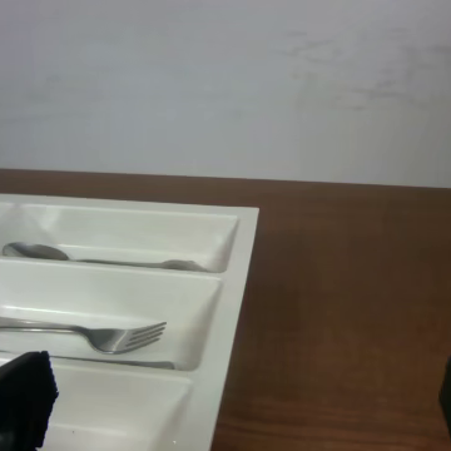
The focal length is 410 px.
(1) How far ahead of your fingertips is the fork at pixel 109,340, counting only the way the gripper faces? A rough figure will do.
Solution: Only counting the approach direction, the fork at pixel 109,340 is forward of the fingertip plane by 7 inches.
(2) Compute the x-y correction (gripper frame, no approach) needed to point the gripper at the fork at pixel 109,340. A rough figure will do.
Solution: To center the fork at pixel 109,340 on the tool axis, the gripper moves 4 inches left and 6 inches down.
